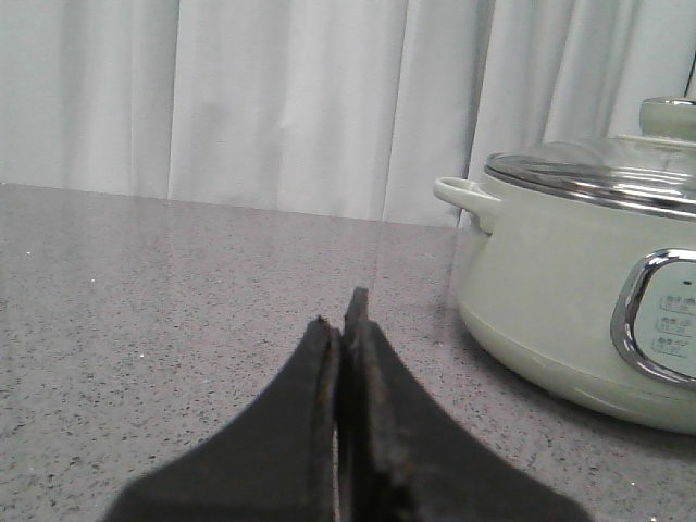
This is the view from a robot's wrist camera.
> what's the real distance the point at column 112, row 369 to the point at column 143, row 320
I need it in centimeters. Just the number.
7.2
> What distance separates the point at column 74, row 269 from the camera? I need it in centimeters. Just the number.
49.0
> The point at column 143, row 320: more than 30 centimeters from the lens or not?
yes
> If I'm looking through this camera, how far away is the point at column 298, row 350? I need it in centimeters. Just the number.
10.8
